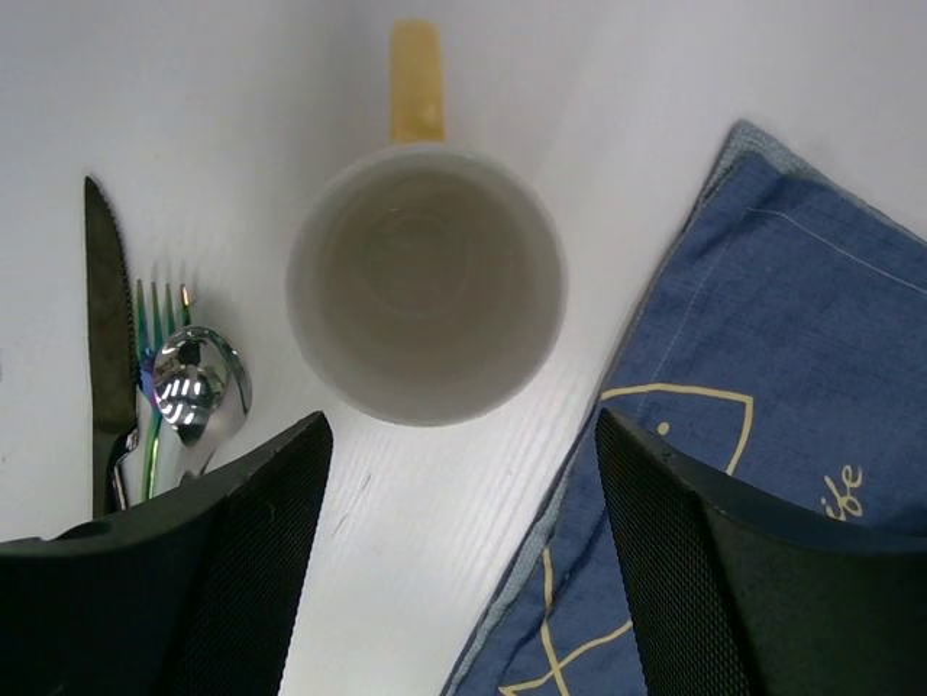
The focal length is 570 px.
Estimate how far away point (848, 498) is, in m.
0.317
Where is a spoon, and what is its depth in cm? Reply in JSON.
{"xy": [200, 376], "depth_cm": 22.7}
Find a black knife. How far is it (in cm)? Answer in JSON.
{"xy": [113, 361], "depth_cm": 24.3}
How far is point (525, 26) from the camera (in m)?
0.237
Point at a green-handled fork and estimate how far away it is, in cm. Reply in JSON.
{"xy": [149, 341], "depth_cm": 24.4}
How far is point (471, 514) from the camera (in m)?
0.288
